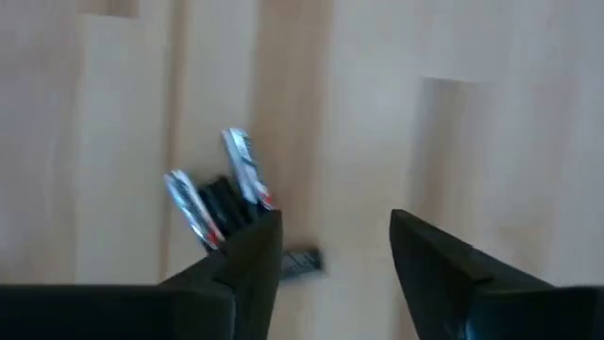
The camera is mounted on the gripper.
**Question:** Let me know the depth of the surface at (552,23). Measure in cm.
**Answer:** From the lens, the surface at (552,23) is about 16.3 cm away.

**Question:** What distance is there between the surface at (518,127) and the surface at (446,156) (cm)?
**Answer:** The surface at (518,127) and the surface at (446,156) sit about 4.3 cm from each other.

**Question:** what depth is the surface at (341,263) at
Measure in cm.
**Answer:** The surface at (341,263) lies at roughly 17.0 cm from the camera.

